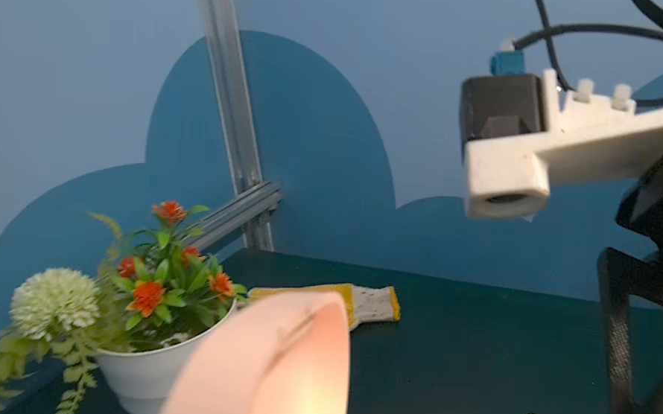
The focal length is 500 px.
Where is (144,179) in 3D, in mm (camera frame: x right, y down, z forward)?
(-234, -28, 730)

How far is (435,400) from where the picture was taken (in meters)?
0.509

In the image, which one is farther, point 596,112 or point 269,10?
point 269,10

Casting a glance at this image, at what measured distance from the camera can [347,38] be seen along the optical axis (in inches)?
28.95

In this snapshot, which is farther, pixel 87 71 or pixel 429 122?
pixel 429 122

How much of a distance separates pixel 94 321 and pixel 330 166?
0.425m

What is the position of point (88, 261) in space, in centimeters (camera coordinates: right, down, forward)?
(-27.8, 6.5, 66.6)

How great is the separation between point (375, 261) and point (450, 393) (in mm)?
343

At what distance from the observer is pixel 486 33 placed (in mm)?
644

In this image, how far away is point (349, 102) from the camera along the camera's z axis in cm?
76.6

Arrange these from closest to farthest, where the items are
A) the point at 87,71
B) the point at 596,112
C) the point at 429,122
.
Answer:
the point at 596,112 < the point at 87,71 < the point at 429,122

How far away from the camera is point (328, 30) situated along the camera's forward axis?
29.29 inches

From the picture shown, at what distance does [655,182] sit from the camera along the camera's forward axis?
16.9cm

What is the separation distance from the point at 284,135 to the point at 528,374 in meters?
0.509

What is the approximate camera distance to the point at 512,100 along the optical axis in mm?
180

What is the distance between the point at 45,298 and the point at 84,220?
0.714 feet

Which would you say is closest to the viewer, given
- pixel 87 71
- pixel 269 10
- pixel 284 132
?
pixel 87 71

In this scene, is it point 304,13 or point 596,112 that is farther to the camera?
point 304,13

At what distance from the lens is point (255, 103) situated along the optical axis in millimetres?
841

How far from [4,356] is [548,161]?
0.460 metres

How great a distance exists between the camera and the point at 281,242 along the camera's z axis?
2.991 feet

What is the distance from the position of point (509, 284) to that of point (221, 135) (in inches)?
19.69

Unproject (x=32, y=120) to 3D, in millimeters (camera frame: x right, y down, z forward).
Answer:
(-299, -79, 606)
